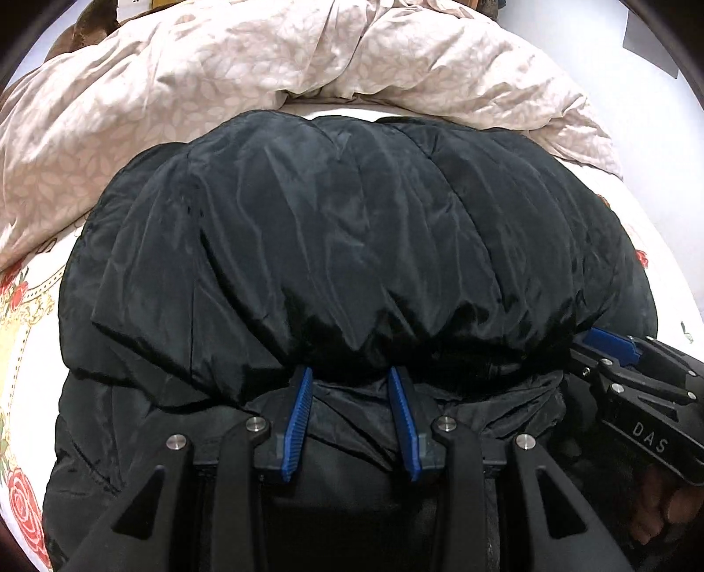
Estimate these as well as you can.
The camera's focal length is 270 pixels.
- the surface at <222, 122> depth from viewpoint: 261 millimetres.
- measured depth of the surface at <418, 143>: 135 millimetres.
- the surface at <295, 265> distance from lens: 97 millimetres.
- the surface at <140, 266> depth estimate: 85 millimetres.
